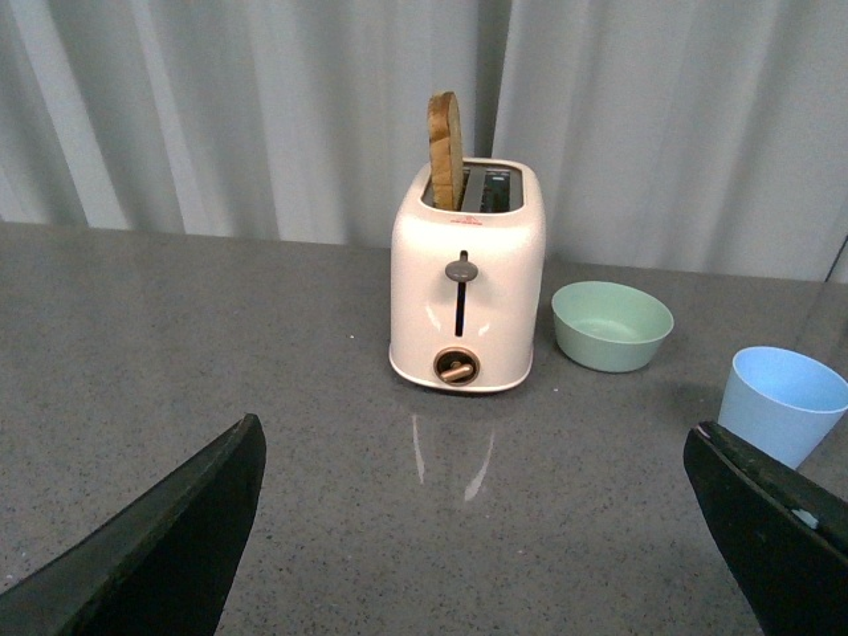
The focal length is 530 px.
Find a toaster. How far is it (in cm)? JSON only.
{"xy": [467, 265], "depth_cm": 39.1}
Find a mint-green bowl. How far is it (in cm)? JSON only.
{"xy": [614, 325], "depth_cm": 58.8}
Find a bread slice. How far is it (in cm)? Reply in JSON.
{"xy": [443, 111], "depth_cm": 44.1}
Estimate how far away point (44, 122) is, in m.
0.759
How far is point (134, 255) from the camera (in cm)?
74.7
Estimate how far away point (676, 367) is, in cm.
53.1
